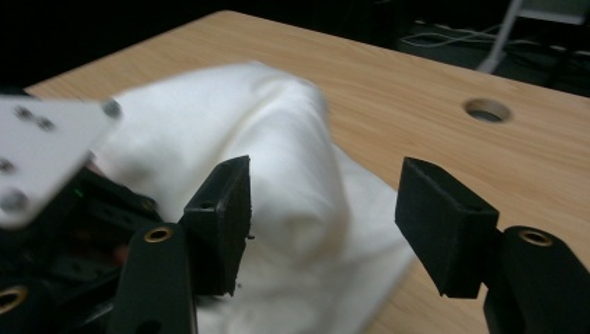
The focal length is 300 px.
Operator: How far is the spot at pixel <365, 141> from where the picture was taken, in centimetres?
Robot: 31.6
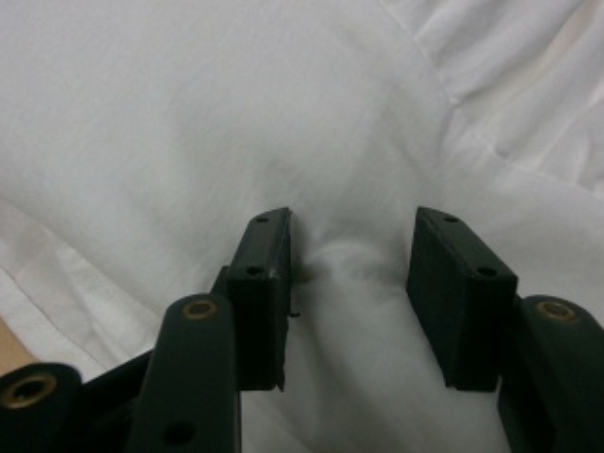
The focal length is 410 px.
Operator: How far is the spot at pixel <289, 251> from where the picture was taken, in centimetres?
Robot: 12.2
